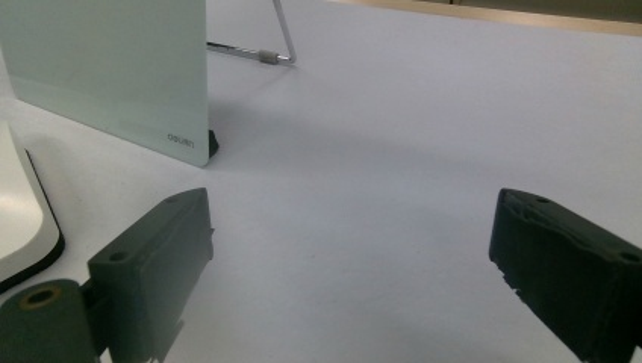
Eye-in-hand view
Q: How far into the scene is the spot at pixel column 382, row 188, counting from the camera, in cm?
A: Roughly 18.7 cm from the viewpoint.
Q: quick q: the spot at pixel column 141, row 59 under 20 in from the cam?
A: Yes
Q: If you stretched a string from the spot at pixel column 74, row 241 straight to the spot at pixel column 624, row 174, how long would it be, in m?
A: Close to 0.303 m.
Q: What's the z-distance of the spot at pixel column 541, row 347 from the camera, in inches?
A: I'd say 5.0 in.
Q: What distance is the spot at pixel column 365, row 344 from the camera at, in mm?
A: Around 129 mm.
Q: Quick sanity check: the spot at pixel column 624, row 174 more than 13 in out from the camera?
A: No
